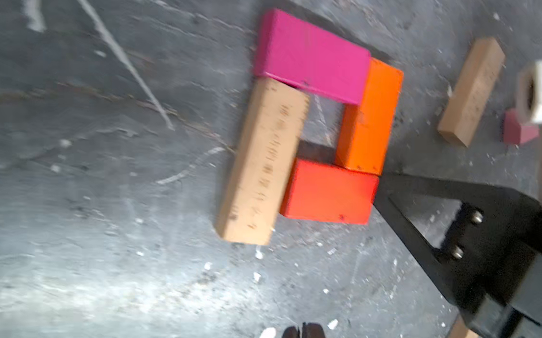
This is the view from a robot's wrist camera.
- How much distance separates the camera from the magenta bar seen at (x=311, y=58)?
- 15.6cm.
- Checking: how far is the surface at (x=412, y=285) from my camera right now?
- 25.6cm.
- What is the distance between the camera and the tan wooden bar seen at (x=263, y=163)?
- 15.6cm.
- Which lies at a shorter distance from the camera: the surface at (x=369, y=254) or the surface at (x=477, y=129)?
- The surface at (x=369, y=254).
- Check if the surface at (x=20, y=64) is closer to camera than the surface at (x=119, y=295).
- Yes.
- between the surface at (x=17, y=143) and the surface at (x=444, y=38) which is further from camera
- The surface at (x=444, y=38).
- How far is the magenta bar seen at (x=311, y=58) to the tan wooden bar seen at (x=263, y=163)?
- 5.3cm.
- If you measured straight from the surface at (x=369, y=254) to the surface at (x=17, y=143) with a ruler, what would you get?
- 20.0cm.
